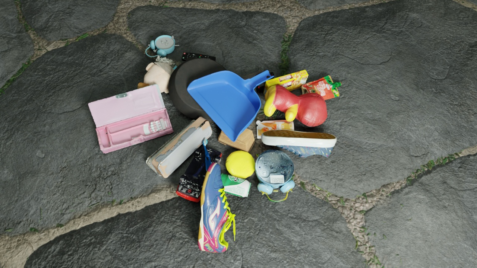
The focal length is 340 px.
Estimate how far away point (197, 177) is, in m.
1.00
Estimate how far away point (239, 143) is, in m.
1.06
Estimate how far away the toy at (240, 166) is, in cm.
105.5
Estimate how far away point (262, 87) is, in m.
1.19
